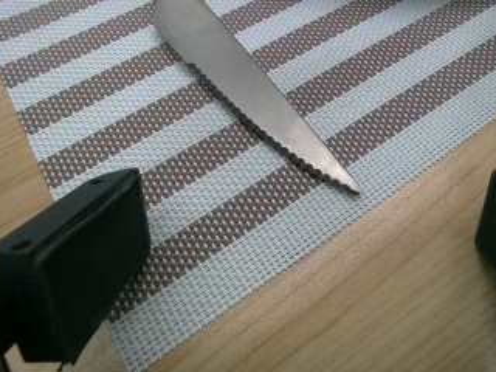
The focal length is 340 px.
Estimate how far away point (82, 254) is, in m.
0.06
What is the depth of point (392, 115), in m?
0.11
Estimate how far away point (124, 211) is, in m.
0.07
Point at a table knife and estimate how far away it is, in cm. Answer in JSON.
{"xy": [258, 101], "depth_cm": 11.4}
